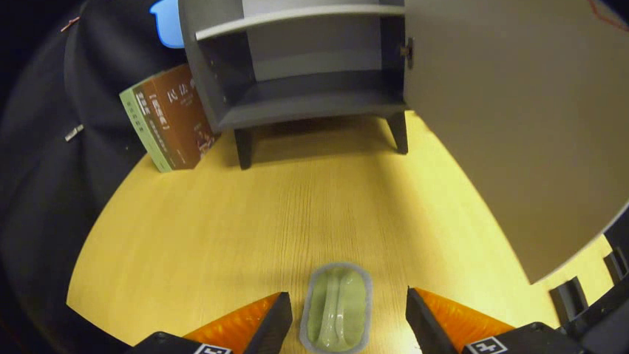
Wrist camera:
**Identify the one closer to the camera: the point at pixel <336, 309> or the book at pixel <167, 118>.**
point at pixel <336, 309>

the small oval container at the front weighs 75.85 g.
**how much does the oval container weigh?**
it weighs 75.85 g.

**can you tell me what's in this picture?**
a small grey cabinet with its door open stands on a wooden table beside some books, with a small oval container in front between two gripper fingers.

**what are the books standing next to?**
they're standing next to the small open cabinet.

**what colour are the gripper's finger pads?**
orange and black

**I need the actual distance from the point at pixel <336, 309> to the book at pixel <167, 118>, not the on-screen one. Measure in cm. Digits only.**
49.1

**What's the camera depth reading for the cabinet at pixel <304, 52> (cm)? Digits only.**
55.1

